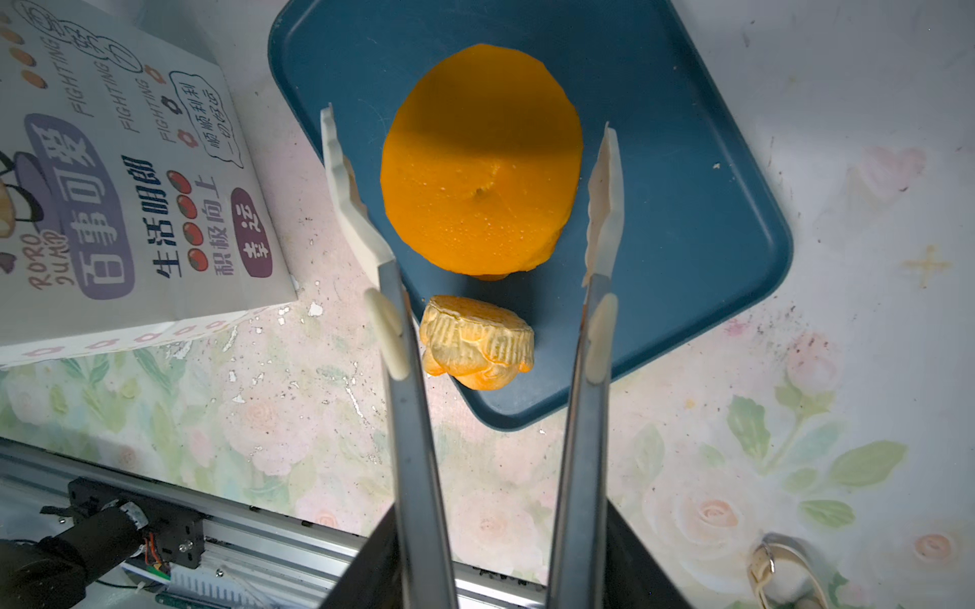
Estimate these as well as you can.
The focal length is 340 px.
When the blue tray at pixel 686,211 and the thick round cake are compared, the object farther from the robot's fingertips is the blue tray.
In the image, the blue tray at pixel 686,211 is, relative to the knotted bun, on the right.
The vertical direction in the picture that takes the knotted bun to the blue tray at pixel 686,211 is up.
